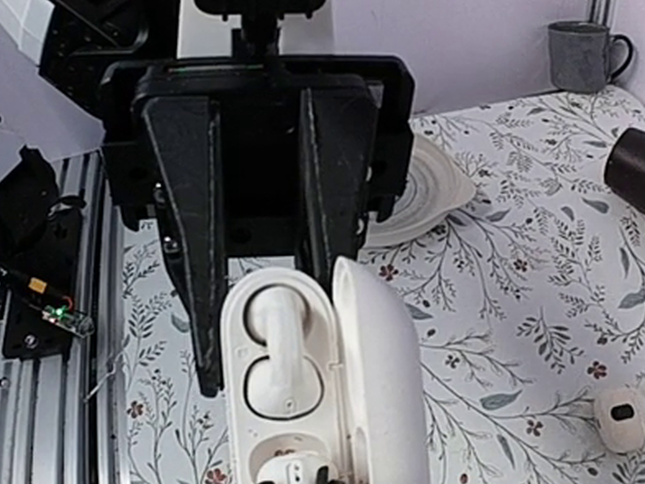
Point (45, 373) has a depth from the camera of 446 millimetres.
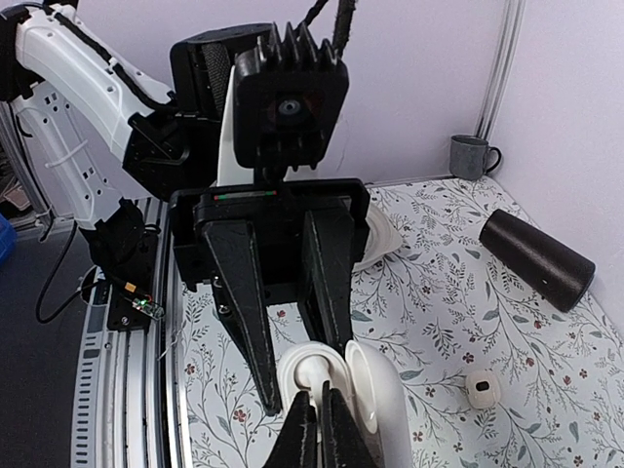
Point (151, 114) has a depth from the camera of 227 millimetres.
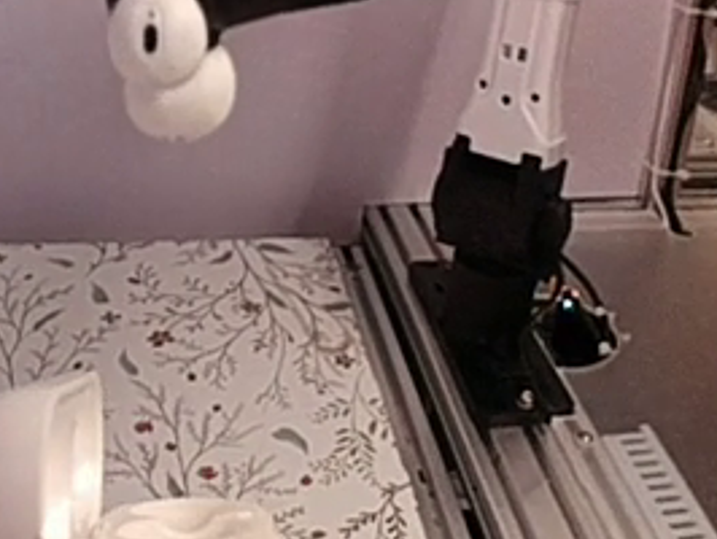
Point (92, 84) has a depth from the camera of 728 millimetres.
